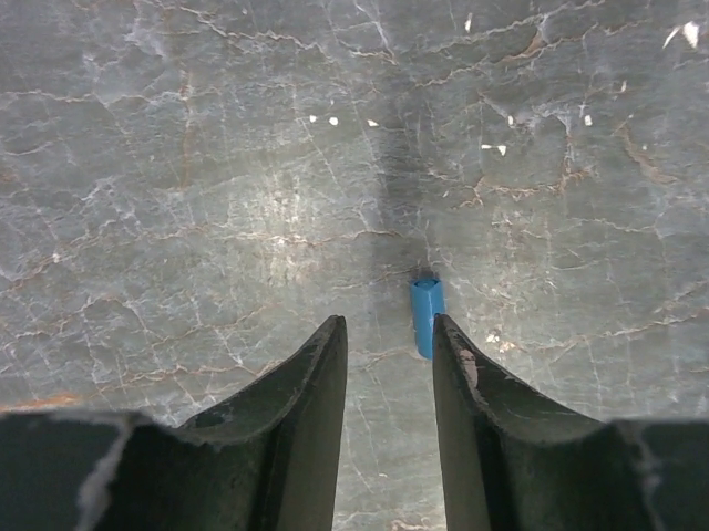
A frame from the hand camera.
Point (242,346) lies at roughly 201 millimeters from the camera.
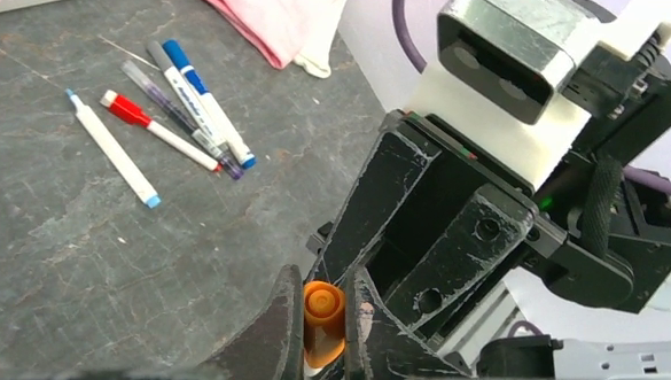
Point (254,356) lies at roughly 81 millimeters from the camera.
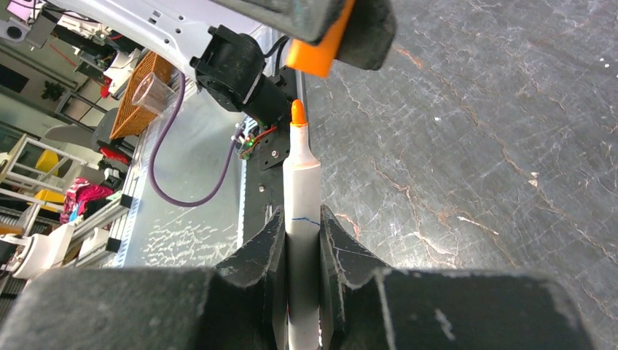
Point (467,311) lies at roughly 31 millimeters from the camera.
